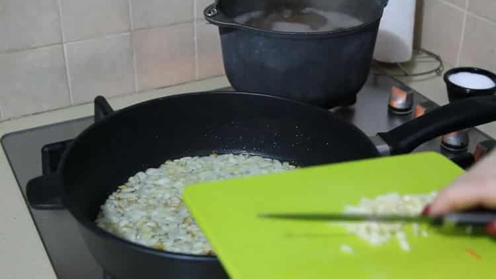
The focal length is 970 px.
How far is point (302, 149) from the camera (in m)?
1.15
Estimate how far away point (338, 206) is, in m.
0.87
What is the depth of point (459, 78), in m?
1.22
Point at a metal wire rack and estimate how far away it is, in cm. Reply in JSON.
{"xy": [415, 59], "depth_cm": 136.6}
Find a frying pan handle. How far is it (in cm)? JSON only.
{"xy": [45, 192], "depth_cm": 97.1}
